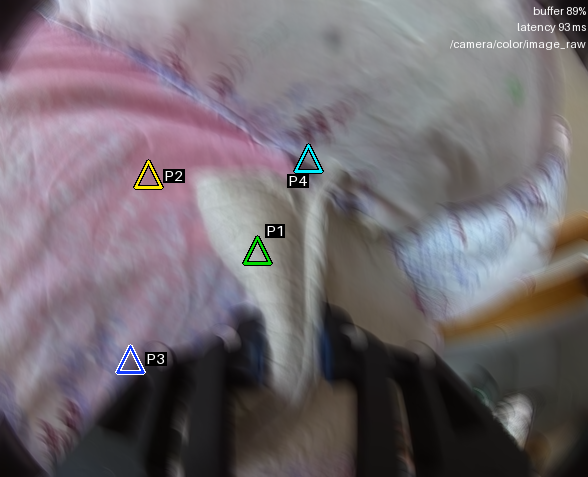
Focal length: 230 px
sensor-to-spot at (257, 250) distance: 10.4 cm
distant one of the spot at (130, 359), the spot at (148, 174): the spot at (148, 174)
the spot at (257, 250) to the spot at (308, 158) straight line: 9.3 cm
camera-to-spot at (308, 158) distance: 16.3 cm
